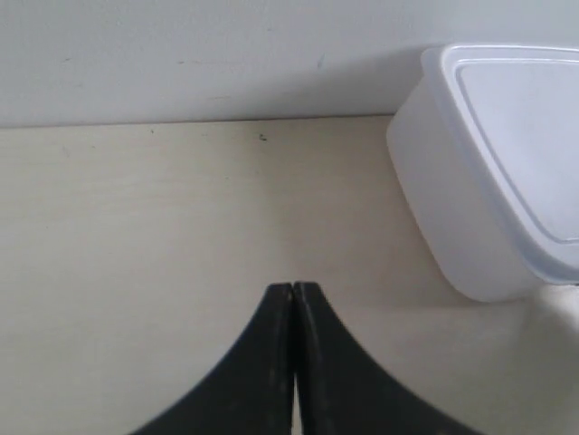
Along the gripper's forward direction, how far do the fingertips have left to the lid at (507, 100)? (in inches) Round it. 5
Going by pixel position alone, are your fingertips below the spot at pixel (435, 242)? yes
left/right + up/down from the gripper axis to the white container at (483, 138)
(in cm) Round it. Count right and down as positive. 9, -2
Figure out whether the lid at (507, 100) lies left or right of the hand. right
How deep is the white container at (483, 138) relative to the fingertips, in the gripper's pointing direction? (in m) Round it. 0.11
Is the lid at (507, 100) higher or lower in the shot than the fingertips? higher
